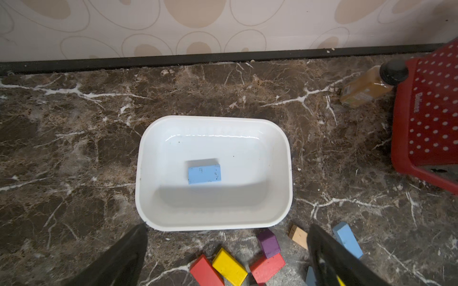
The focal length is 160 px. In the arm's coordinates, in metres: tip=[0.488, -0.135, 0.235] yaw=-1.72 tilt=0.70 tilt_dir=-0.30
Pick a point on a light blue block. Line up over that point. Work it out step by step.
Light blue block: pixel (204, 174)
Where the gripper would land: (213, 197)
Error right in the image ≈ -0.018 m
Error up in the image ≈ 0.040 m
Image right, in the arm's axes = (cos(yaw), sin(yaw)) = (cos(-1.72), sin(-1.72)) = (-0.149, -0.989)
Image up, in the arm's axes = (-sin(yaw), cos(yaw)) = (0.989, -0.149)
Move = error right × image right + error up × image up = -0.018 × (-0.149, -0.989) + 0.040 × (0.989, -0.149) = (0.042, 0.012) m
Goal = tip + move = (0.488, -0.135) + (0.042, 0.012) = (0.530, -0.123) m
Distance to move = √(0.042² + 0.012²) = 0.044 m
Lined up before moving (within 0.02 m)? 0.044 ≥ 0.02, so no
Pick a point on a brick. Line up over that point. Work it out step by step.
Brick: pixel (266, 267)
Where the gripper would land: (213, 197)
Error right in the image ≈ 0.096 m
Error up in the image ≈ -0.114 m
Image right, in the arm's axes = (cos(yaw), sin(yaw)) = (cos(-1.72), sin(-1.72)) = (-0.149, -0.989)
Image up, in the arm's axes = (-sin(yaw), cos(yaw)) = (0.989, -0.149)
Move = error right × image right + error up × image up = 0.096 × (-0.149, -0.989) + (-0.114) × (0.989, -0.149) = (-0.127, -0.078) m
Goal = tip + move = (0.488, -0.135) + (-0.127, -0.078) = (0.361, -0.213) m
Distance to move = √((-0.127)² + (-0.078)²) = 0.149 m
Lined up before moving (within 0.02 m)? 0.149 ≥ 0.02, so no
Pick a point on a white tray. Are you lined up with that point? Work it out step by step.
White tray: pixel (248, 201)
Where the gripper would land: (213, 197)
Error right in the image ≈ 0.069 m
Error up in the image ≈ -0.008 m
Image right, in the arm's axes = (cos(yaw), sin(yaw)) = (cos(-1.72), sin(-1.72)) = (-0.149, -0.989)
Image up, in the arm's axes = (-sin(yaw), cos(yaw)) = (0.989, -0.149)
Move = error right × image right + error up × image up = 0.069 × (-0.149, -0.989) + (-0.008) × (0.989, -0.149) = (-0.018, -0.067) m
Goal = tip + move = (0.488, -0.135) + (-0.018, -0.067) = (0.470, -0.202) m
Distance to move = √((-0.018)² + (-0.067)²) = 0.069 m
Lined up (within 0.02 m)? 0.069 ≥ 0.02, so no
